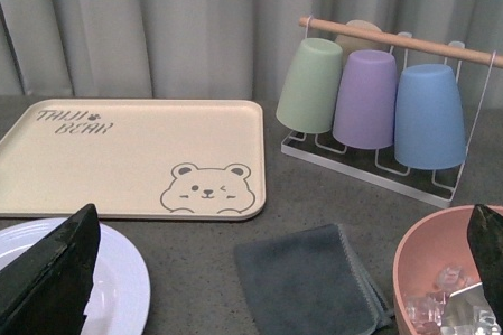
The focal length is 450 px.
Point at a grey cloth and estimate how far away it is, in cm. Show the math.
Location: (313, 297)
Edges: (247, 305), (371, 278)
Apparent size = sqrt((371 - 247)^2 + (305 - 278)^2) = 127 px
Real size: about 12.4 cm
Depth = focal length * real size / apparent size = 450 * 12.4 / 127 = 43.9 cm
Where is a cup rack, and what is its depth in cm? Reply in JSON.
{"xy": [375, 166], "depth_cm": 59.5}
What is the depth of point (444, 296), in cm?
37.8
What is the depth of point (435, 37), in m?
0.721
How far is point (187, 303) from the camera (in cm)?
42.7
